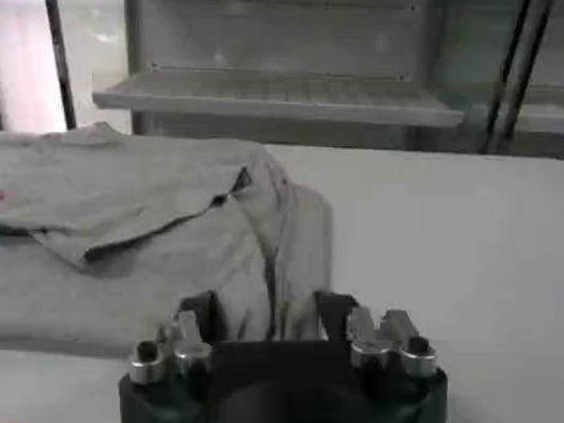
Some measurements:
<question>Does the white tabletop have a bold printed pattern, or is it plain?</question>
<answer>The white tabletop is plain, with no bold printed pattern.</answer>
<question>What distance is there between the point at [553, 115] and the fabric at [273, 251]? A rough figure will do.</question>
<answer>104 cm</answer>
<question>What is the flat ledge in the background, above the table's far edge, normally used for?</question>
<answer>It is a shelf, normally used for holding or storing things.</answer>
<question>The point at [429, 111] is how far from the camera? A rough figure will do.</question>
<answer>101 cm</answer>
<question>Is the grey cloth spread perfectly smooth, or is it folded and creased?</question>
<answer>Folded and creased</answer>
